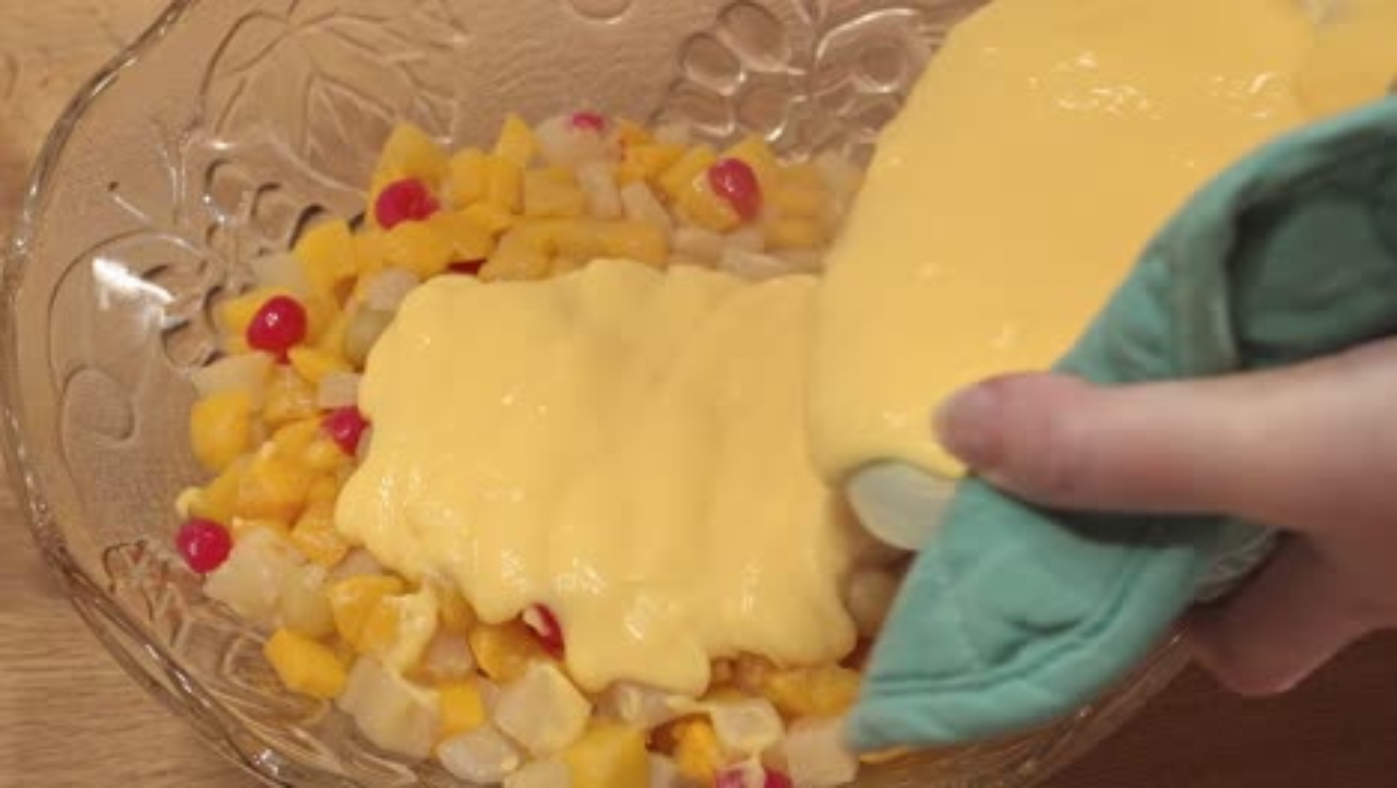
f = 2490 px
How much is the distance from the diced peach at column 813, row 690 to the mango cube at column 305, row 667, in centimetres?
Around 11.8 centimetres, point to point.
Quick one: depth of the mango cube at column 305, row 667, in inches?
Estimated at 22.8 inches.
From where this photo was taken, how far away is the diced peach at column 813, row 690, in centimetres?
The camera is 56.1 centimetres from the diced peach at column 813, row 690.
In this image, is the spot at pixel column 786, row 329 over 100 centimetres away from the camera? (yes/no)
no
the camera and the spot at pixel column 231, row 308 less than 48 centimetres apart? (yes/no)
no
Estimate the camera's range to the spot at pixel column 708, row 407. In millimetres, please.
Its depth is about 585 millimetres.
